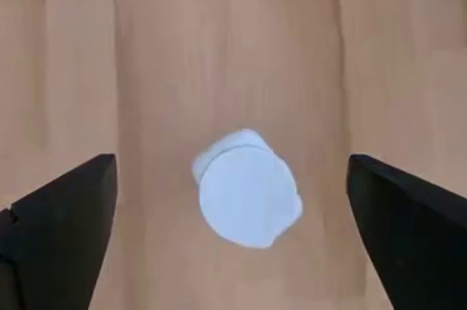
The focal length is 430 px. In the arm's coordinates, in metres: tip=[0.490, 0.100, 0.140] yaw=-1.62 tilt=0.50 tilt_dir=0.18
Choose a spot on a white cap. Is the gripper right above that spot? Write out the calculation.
White cap: at (250, 201)
Where the gripper would land: (242, 163)
Offset right in the picture ≈ 0.003 m
Offset up in the picture ≈ -0.015 m
Picture right, in the arm's axes = (cos(yaw), sin(yaw)) = (cos(-1.62), sin(-1.62)) = (-0.049, -0.999)
Picture up, in the arm's axes = (-sin(yaw), cos(yaw)) = (0.999, -0.049)
Move = offset right × picture right + offset up × picture up = 0.003 × (-0.049, -0.999) + (-0.015) × (0.999, -0.049) = (-0.015, -0.002) m
Target = tip + move = (0.490, 0.100) + (-0.015, -0.002) = (0.475, 0.098) m
Length of the move = √((-0.015)² + (-0.002)²) = 0.015 m
Lined up (within 0.02 m)? 0.015 < 0.02, so yes
